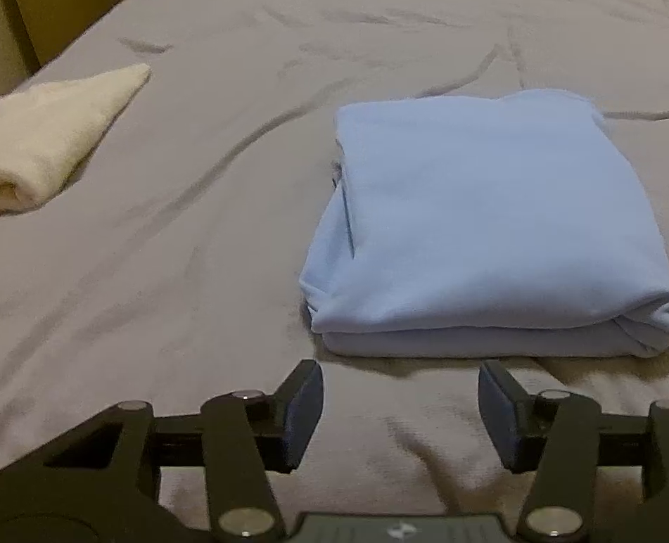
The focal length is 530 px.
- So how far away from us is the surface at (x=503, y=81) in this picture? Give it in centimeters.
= 58.5
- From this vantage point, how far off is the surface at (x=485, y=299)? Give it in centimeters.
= 28.6
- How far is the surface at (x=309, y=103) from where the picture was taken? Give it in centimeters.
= 57.9
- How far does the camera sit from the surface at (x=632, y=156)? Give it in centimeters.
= 42.0
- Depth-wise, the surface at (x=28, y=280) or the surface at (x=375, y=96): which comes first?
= surface at (x=28, y=280)
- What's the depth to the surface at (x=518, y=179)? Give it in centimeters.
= 34.6
